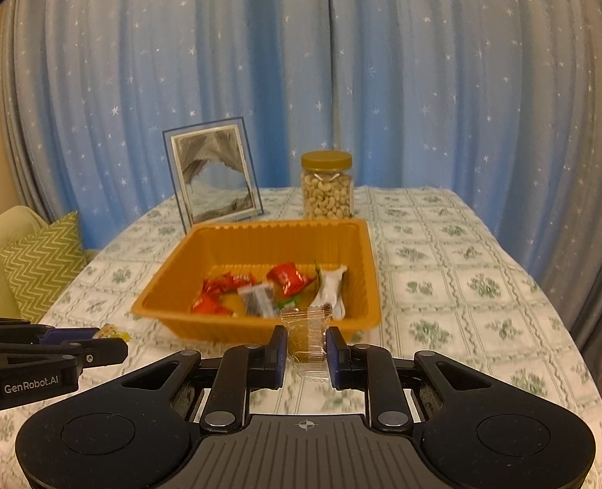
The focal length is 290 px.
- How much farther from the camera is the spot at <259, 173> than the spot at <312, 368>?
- 73.5cm
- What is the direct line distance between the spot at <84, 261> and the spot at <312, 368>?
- 107.5cm
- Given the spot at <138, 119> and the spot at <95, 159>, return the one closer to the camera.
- the spot at <138, 119>
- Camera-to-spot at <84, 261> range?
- 85.7cm
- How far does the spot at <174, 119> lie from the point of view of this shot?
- 80.2cm
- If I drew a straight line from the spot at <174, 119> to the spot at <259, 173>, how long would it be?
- 32.8cm
